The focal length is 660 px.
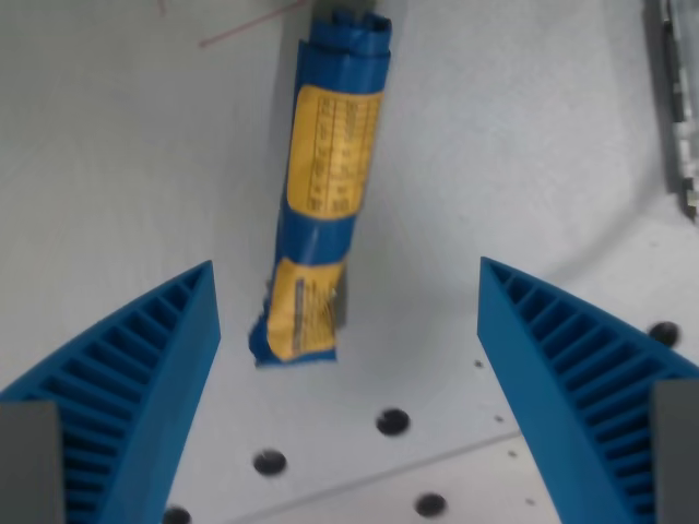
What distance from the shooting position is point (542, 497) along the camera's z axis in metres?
0.38

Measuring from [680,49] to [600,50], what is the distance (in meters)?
0.03

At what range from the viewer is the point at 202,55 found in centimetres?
26.6

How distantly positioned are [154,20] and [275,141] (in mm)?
66

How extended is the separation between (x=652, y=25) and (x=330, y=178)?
0.471 ft

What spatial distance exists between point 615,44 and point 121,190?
0.22m

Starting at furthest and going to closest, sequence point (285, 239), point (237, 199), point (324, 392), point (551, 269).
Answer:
point (324, 392), point (551, 269), point (237, 199), point (285, 239)

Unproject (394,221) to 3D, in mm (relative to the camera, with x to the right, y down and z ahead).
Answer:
(19, -22, 300)

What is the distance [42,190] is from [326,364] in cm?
15.3

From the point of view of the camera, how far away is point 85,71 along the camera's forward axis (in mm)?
268

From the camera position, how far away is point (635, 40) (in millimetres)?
269

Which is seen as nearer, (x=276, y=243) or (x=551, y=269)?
(x=276, y=243)

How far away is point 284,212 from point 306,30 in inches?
2.86

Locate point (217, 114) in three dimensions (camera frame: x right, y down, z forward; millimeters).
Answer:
(-56, -65, 277)

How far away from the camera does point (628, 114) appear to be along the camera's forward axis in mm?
282

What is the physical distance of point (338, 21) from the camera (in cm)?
23.5

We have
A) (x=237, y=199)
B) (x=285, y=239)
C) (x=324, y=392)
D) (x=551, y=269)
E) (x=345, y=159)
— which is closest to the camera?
(x=345, y=159)

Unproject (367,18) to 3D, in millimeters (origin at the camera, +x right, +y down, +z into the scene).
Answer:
(5, -91, 240)

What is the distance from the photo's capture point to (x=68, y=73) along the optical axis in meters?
0.27

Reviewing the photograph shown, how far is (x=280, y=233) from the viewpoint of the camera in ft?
0.91

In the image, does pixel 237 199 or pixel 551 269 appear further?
pixel 551 269

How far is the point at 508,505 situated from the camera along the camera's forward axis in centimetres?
37.7
